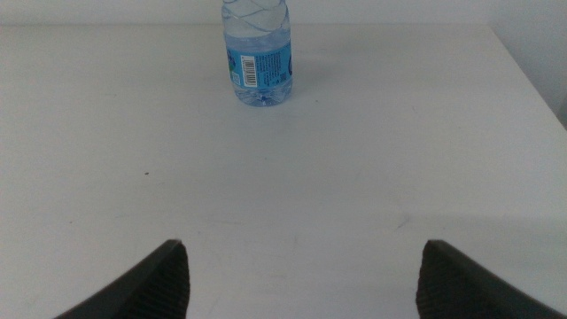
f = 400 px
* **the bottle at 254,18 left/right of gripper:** left
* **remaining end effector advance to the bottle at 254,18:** 28.8 centimetres
